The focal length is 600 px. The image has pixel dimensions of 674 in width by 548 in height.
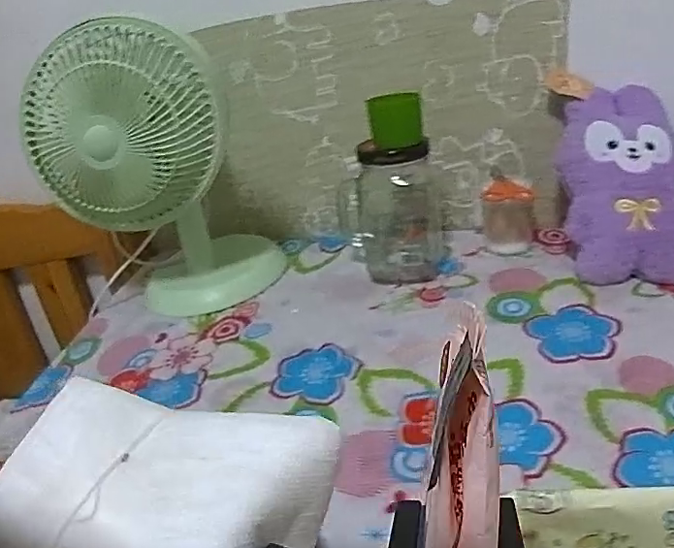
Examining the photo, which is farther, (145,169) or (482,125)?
(482,125)

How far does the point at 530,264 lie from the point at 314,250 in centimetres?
25.8

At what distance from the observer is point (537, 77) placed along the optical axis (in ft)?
2.011

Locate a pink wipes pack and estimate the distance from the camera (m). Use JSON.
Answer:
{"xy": [462, 479], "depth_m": 0.094}

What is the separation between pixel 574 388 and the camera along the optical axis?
0.410 metres

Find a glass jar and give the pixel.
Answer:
(396, 217)

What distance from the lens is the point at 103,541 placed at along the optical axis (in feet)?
0.385

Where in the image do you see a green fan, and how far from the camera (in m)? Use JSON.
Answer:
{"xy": [122, 140], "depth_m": 0.505}

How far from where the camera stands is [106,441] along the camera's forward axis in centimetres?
14.1

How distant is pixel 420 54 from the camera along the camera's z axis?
2.084 ft

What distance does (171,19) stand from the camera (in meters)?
0.677

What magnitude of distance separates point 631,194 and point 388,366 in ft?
0.936

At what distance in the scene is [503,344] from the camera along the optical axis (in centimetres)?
47.9

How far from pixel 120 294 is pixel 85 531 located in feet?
2.093

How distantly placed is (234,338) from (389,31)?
0.369 metres

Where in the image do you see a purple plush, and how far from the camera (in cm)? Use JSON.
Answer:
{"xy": [631, 188], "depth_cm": 51.9}

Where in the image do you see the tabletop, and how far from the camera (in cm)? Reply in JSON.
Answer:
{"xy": [651, 382], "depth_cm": 39.8}

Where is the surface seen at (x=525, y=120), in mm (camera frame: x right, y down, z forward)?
(205, -178, 639)

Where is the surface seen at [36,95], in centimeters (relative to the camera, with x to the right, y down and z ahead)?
(-29.4, -17.8, 50.8)

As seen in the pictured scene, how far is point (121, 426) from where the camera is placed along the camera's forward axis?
0.146m

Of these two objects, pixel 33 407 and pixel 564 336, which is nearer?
pixel 564 336

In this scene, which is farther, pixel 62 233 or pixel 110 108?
pixel 62 233
